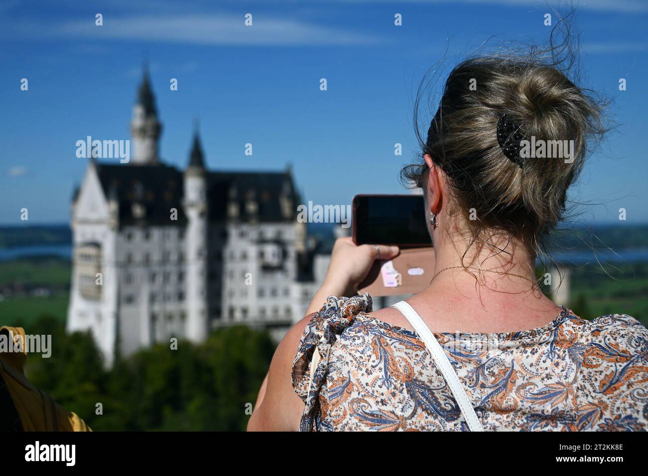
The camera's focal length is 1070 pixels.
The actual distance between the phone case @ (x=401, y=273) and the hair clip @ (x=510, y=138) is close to 0.35m.
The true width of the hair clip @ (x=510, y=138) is 0.03m.
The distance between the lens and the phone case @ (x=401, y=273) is 1.60m.
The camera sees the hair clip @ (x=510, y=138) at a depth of 1.32m.
